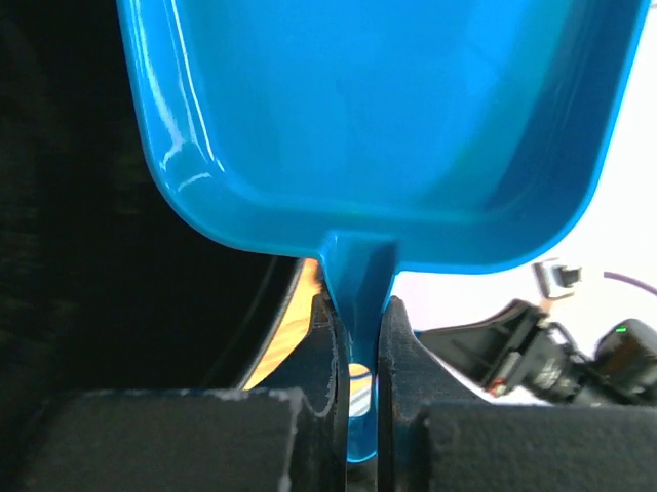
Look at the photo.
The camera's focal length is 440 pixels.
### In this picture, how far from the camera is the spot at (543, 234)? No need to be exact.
Approx. 0.11 m

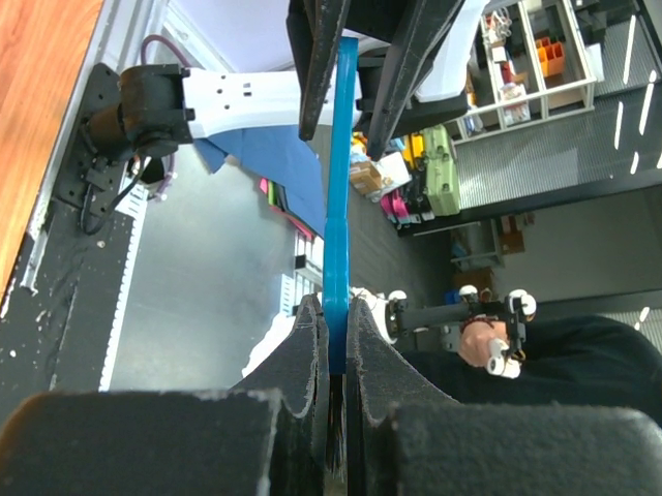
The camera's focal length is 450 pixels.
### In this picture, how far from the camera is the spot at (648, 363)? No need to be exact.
Approx. 1.10 m

